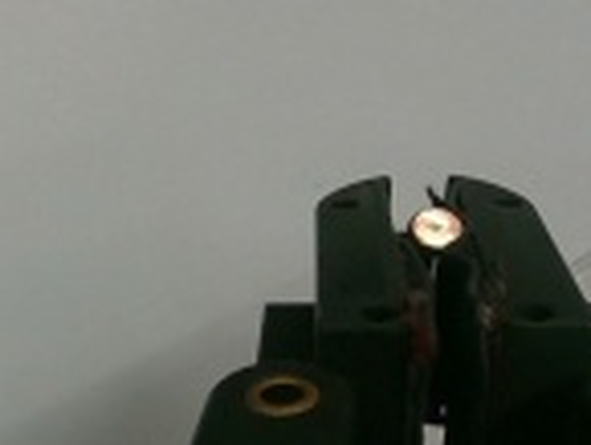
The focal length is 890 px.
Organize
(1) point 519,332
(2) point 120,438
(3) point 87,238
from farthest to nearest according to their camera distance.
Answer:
(3) point 87,238 → (2) point 120,438 → (1) point 519,332

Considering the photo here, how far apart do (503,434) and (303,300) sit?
0.086 meters

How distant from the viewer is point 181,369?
0.153 metres

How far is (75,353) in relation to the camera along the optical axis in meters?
0.154

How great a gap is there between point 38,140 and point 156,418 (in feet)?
0.222

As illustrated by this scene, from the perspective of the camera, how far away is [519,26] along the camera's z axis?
0.217 meters

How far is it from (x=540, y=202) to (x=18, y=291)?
10.4cm

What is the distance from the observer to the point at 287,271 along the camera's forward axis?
0.167 metres

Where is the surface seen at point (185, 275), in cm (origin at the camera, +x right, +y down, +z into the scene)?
(-2.0, 1.0, 16.5)

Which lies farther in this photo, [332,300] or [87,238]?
[87,238]

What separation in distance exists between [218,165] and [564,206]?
0.072 m

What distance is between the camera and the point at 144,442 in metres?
0.145

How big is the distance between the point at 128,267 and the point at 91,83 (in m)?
0.050

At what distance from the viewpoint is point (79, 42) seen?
7.98 inches

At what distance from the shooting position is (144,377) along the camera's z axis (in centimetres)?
15.2

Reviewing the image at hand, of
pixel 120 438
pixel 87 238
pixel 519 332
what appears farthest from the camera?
pixel 87 238

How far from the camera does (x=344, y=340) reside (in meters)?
0.080

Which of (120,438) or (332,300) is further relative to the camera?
(120,438)

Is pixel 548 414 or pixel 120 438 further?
pixel 120 438

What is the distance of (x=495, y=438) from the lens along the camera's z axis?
80 mm

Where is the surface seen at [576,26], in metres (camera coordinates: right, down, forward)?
(0.071, -0.049, 0.219)

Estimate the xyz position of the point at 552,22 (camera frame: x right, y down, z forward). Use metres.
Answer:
(0.064, -0.050, 0.219)

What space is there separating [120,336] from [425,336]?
84 millimetres
